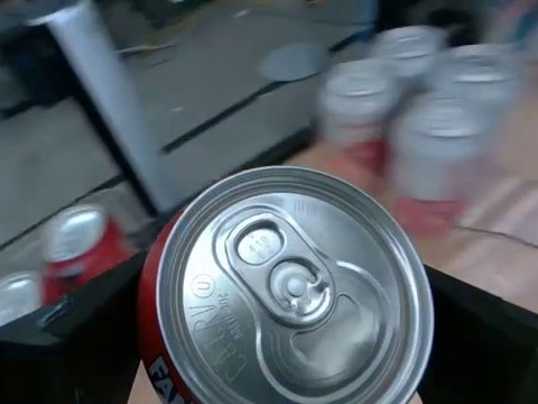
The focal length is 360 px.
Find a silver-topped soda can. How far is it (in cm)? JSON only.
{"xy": [439, 149], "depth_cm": 26.5}
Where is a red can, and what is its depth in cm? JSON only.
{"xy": [83, 246], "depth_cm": 28.4}
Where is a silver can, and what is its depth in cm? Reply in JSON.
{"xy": [9, 301], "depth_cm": 25.9}
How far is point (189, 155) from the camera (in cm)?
184.3
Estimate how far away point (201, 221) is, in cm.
8.0
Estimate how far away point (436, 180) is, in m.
0.28
